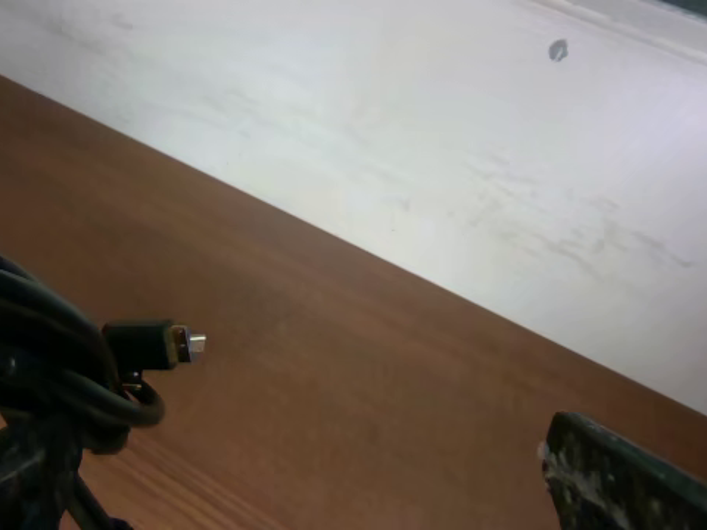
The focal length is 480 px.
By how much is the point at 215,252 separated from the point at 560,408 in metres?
0.472

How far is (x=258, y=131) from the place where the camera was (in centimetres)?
65.3

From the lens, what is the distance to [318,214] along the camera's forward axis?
698 mm

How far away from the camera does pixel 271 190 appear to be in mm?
701

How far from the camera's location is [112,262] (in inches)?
21.67

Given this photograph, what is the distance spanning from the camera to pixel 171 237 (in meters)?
0.607

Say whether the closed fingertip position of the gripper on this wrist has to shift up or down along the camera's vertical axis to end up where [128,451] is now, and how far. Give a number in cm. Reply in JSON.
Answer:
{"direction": "down", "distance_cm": 13.0}

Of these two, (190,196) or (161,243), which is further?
(190,196)

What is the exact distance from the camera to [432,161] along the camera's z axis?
1.949ft

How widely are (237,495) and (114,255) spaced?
320mm

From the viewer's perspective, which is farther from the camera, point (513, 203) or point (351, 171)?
point (351, 171)

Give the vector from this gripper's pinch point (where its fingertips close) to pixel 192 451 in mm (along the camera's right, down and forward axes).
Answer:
(-140, 135, 330)

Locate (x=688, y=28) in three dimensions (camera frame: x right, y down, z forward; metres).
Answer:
(0.311, -0.220, 0.466)

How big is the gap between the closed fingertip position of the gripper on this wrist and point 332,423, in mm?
416

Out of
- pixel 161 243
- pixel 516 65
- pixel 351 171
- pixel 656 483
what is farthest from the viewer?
pixel 351 171

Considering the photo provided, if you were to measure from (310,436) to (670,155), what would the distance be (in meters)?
0.463

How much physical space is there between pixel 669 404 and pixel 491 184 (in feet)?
1.275

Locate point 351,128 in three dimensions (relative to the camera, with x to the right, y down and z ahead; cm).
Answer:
(-0.4, -17.2, 60.5)

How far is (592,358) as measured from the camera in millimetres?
681

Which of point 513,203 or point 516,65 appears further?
point 513,203

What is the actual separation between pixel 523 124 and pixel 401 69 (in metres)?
0.148

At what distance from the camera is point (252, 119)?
2.116ft

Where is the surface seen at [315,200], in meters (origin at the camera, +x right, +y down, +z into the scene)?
(-0.055, -0.092, 0.685)

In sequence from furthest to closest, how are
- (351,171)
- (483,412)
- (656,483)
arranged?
(351,171), (483,412), (656,483)

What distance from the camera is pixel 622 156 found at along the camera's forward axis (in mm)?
523

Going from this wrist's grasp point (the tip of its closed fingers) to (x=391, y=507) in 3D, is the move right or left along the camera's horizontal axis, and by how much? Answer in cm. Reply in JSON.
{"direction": "right", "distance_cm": 4.2}

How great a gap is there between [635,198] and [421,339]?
0.286 m
